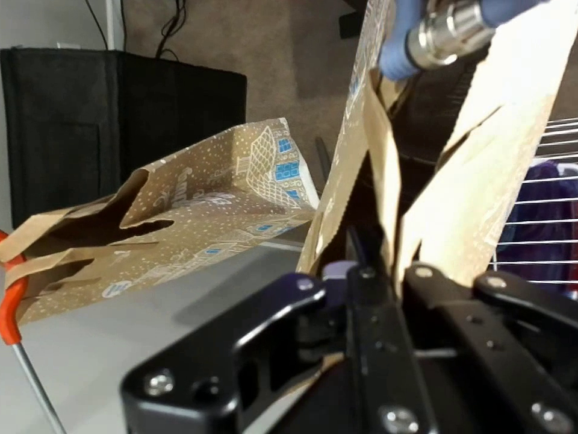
<question>Depth to the box at column 61, row 138, please. Answer in a sentence.</question>
<answer>The scene depth at the box at column 61, row 138 is 143 centimeters.</answer>
<question>Say the depth of the spot at column 85, row 313. Answer in a sentence.</question>
<answer>In camera coordinates, the spot at column 85, row 313 has a depth of 122 centimeters.</answer>
<question>So how far away from us is the spot at column 188, row 302 in this picture? Answer in a sentence.</question>
<answer>Relative to the camera, the spot at column 188, row 302 sits at a depth of 132 centimeters.</answer>
<question>What's the depth to the spot at column 307, row 22? Answer in a sentence.</question>
<answer>In this image, the depth of the spot at column 307, row 22 is roughly 172 centimeters.</answer>
<question>What's the depth of the spot at column 305, row 39 in this frame? Answer in a sentence.</question>
<answer>The distance from the camera to the spot at column 305, row 39 is 174 centimeters.</answer>
<question>which is nearer, the spot at column 533, row 166 or the spot at column 27, row 192
Answer in a sentence.</question>
<answer>Of the two, the spot at column 533, row 166 and the spot at column 27, row 192, the one nearest the camera is the spot at column 533, row 166.</answer>
<question>Length of the straight line joining the spot at column 533, row 166 and the box at column 61, row 138? Reply in plain English.</question>
<answer>Straight-line distance, the spot at column 533, row 166 to the box at column 61, row 138: 134 centimeters.</answer>
<question>Where along the depth axis is the spot at column 225, row 90, counting from the camera? Answer in a sentence.</question>
<answer>Along the camera's viewing axis, the spot at column 225, row 90 is 174 centimeters out.</answer>
